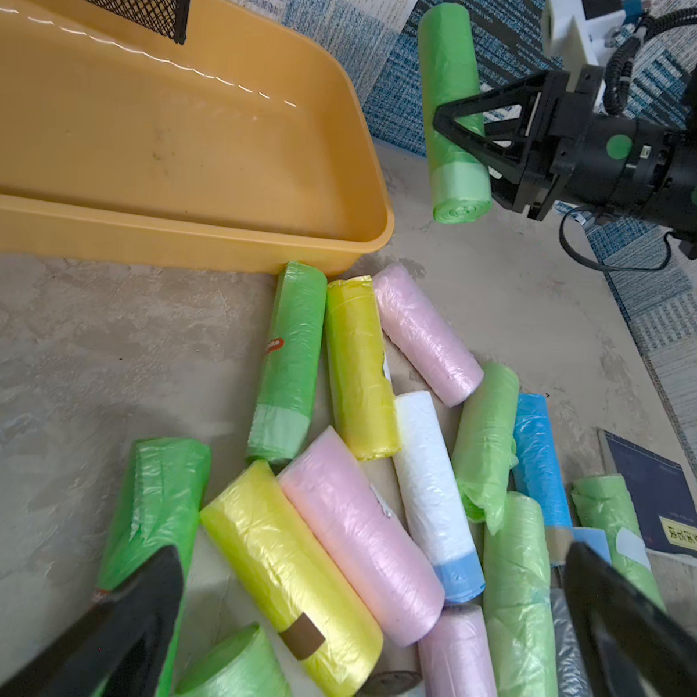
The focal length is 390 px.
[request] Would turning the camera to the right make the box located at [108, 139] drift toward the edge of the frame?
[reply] yes
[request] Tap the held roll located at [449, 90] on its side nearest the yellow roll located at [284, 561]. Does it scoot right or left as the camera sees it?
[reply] right
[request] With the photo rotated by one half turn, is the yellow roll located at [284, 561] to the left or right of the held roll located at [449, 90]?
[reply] right
